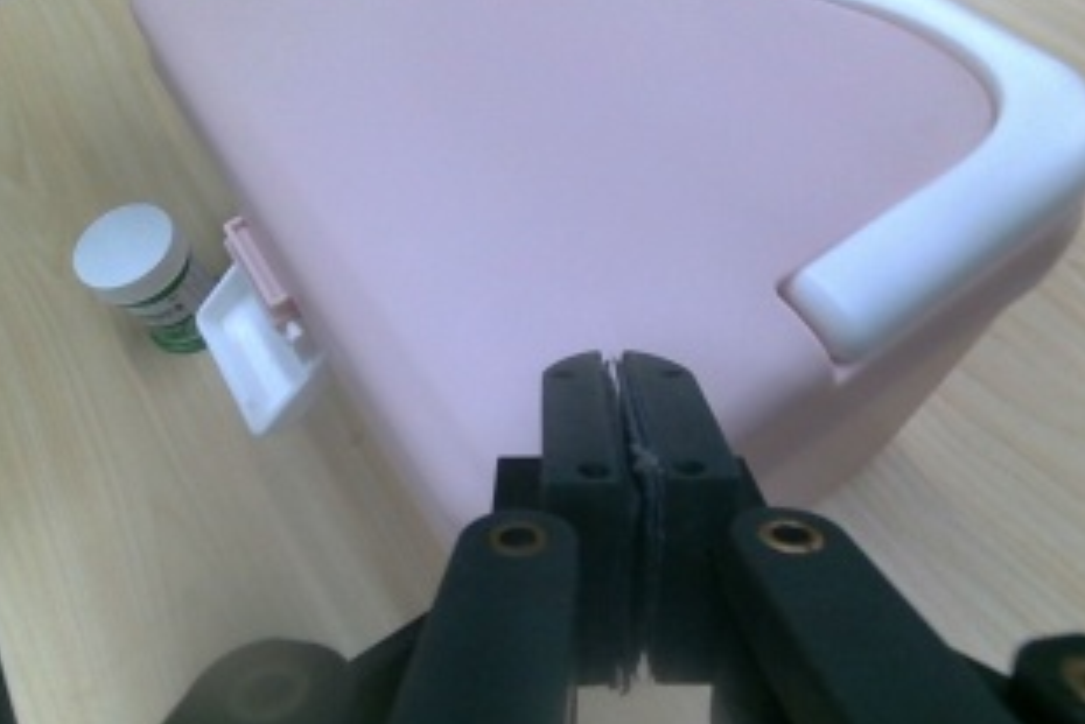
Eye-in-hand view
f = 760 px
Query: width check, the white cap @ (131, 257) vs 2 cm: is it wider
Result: Yes
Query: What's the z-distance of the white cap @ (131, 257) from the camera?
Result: Around 29 cm
